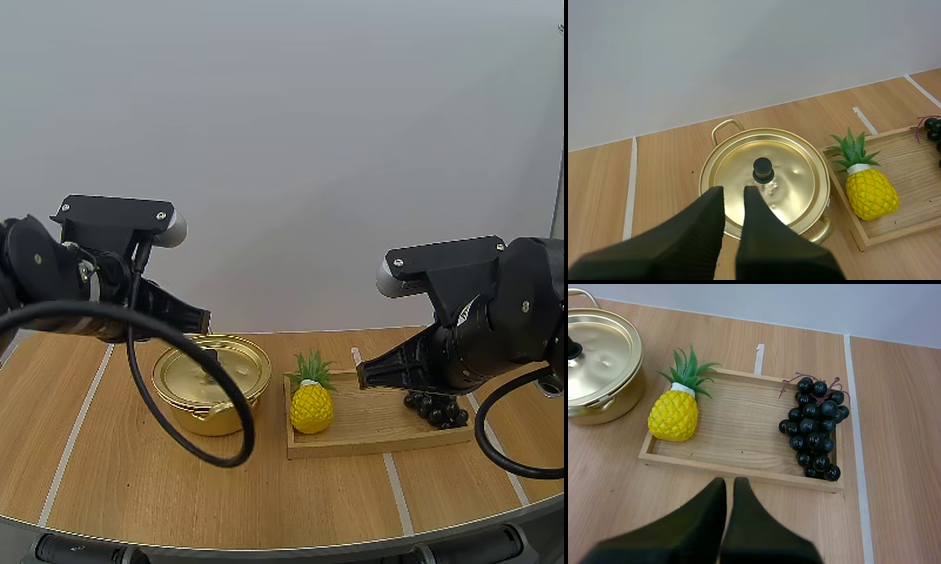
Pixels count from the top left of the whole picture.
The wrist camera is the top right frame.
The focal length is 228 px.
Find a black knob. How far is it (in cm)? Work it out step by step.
Pixel: (762, 170)
Endpoints: (763, 157), (763, 184)
Apparent span = 184 - 157 = 27 px
Physical span ≈ 3.4 cm
Depth = focal length × physical span / apparent span = 228 × 3.4 / 27 = 28.7 cm
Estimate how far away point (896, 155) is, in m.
0.381
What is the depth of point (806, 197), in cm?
27.9
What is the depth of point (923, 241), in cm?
30.3
